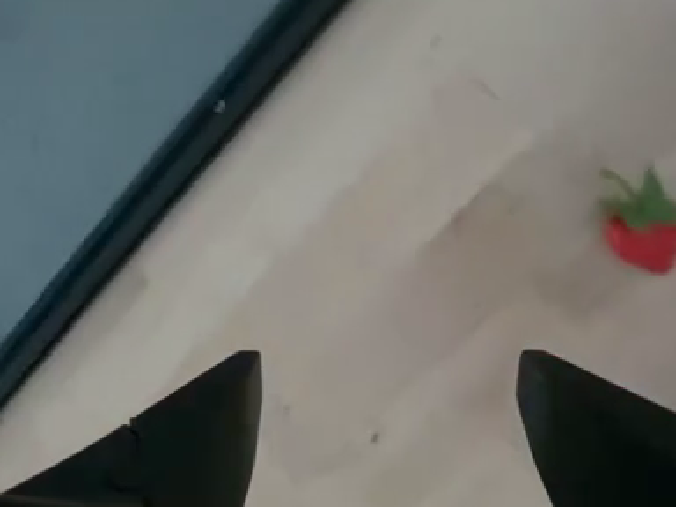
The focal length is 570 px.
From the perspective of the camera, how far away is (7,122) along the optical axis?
143.6cm

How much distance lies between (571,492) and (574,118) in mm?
218

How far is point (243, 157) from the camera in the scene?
0.31 m

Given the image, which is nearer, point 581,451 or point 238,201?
point 581,451

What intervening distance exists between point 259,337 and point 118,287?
0.303 ft

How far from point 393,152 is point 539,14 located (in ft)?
0.30

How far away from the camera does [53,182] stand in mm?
1404

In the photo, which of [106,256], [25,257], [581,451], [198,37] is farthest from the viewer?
[25,257]

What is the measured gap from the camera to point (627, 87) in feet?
0.85

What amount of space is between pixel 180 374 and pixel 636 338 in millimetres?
240

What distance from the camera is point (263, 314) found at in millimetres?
310

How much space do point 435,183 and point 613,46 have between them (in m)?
0.10

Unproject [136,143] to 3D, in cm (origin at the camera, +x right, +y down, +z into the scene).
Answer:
(-46.7, -25.3, 133.3)

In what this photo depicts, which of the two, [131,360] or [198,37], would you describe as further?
[198,37]

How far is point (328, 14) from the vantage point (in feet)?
0.96

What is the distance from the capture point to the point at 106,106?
1.35 m

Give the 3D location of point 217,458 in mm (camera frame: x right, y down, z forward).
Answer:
(-17, 29, 78)

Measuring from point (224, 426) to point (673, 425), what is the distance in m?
0.06

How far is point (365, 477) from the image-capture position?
0.975ft

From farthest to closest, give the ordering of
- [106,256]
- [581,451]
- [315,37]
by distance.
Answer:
[106,256] > [315,37] > [581,451]

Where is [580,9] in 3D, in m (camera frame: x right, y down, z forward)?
(0.111, -0.111, 0.264)

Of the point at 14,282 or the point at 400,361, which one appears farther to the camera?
the point at 14,282

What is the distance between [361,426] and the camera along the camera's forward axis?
297 millimetres
